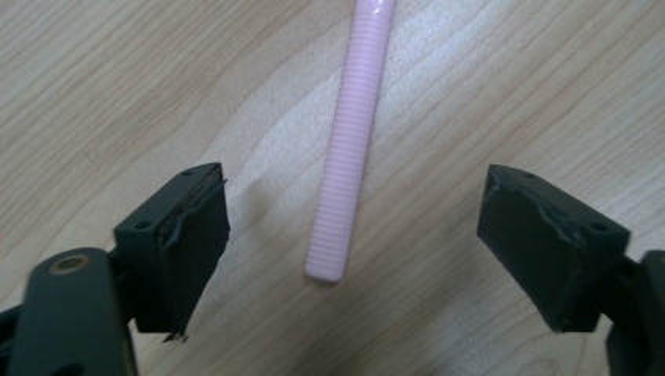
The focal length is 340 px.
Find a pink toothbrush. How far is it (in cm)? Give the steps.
Location: (372, 18)
Endpoints: (332, 135), (367, 142)
Size in pixels = sqrt((367 - 332)**2 + (142 - 135)**2) = 36 px
Actual size ~ 1.2 cm
Distance from the camera = focal length * actual size / size in pixels = 340 * 1.2 / 36 = 11.3 cm
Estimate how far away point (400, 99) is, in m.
0.117
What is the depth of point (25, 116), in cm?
12.2
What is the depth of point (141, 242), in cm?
6.4
